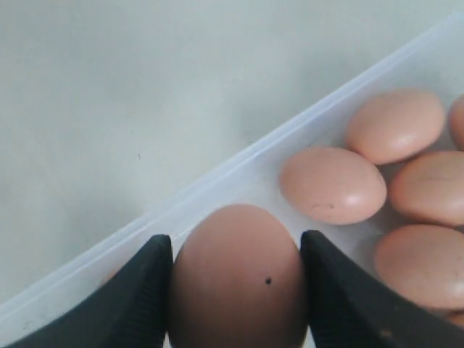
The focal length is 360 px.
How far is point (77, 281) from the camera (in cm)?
21.4
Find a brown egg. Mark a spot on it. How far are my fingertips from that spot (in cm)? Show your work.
Where the fingertips would meet: at (235, 260), depth ≈ 12.0 cm
Brown egg: at (239, 284), depth ≈ 8.9 cm
Forward = object depth - fingertip depth = 8.9 - 12.0 = -3.1 cm
Right of the fingertips ≈ 0.1 cm
Down from the fingertips ≈ -0.3 cm
Distance = √(forward² + right² + down²) = √((-3.1)² + 0.1² + (-0.3)²) = 3.1 cm
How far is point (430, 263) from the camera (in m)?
0.175
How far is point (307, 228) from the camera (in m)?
0.226
